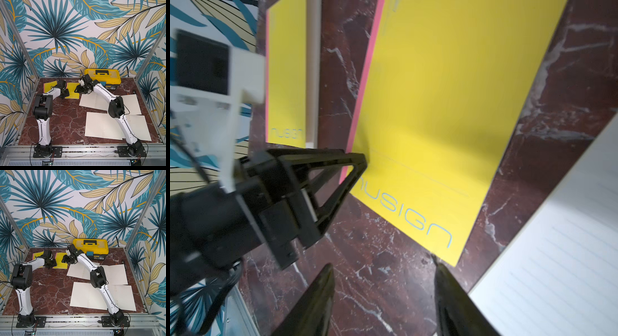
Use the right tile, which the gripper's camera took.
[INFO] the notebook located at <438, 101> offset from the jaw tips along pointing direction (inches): 4
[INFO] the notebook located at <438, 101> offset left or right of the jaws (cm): right: 4
